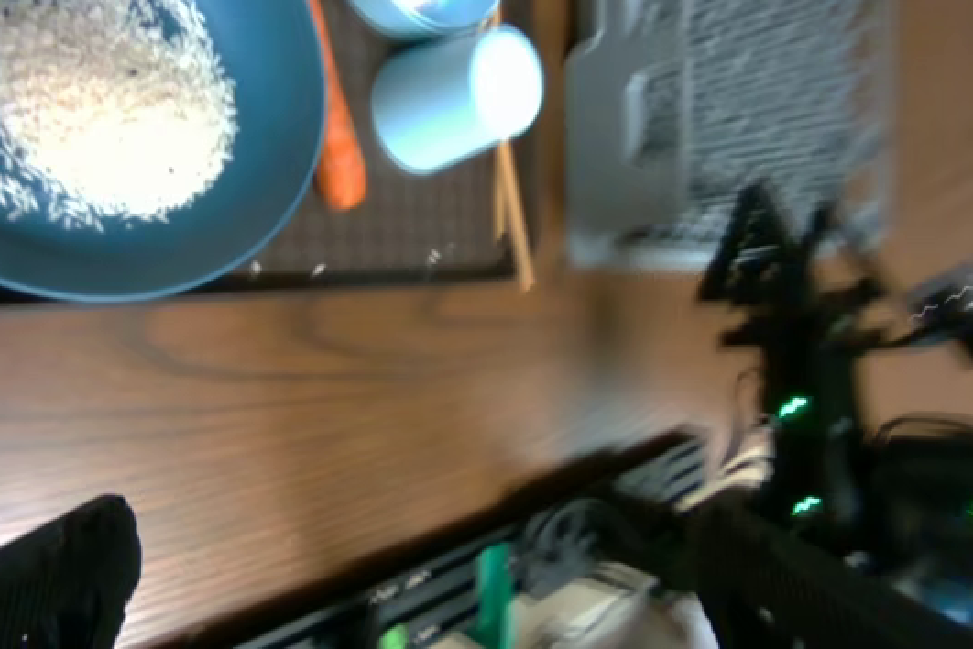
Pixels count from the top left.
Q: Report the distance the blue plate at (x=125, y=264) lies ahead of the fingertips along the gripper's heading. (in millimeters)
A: 180 millimeters
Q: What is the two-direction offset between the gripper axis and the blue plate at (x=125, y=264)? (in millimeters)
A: 130 millimeters to the left, 23 millimeters down
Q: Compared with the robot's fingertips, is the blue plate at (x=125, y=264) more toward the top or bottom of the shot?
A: top
